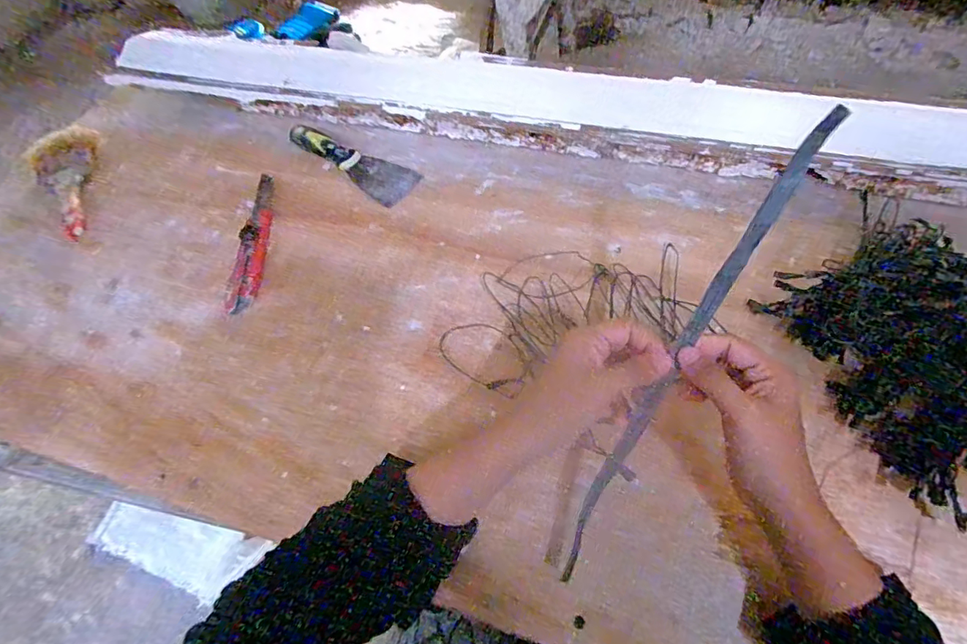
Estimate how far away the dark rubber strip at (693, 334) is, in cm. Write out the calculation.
Edge pixels: (843, 105), (560, 574)
True size across the view ≈ 35.3 cm
Apparent size = √((843 − 560)² + (574 − 105)²) = 548 px
Focal length ≈ 490 px
Depth = focal length × true size / apparent size = 490 × 35.3 / 548 = 31.6 cm
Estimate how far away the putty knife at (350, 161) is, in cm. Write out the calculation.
Edge pixels: (288, 136), (414, 188)
True size across the view ≈ 16.5 cm
Apparent size = √((414 − 288)² + (188 − 136)²) = 136 px
Depth = focal length × true size / apparent size = 490 × 16.5 / 136 = 59.4 cm
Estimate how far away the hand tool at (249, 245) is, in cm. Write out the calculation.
Edge pixels: (267, 174), (237, 314)
True size across the view ≈ 16.0 cm
Apparent size = √((267 − 237)² + (314 − 174)²) = 143 px
Depth = focal length × true size / apparent size = 490 × 16.0 / 143 = 54.8 cm
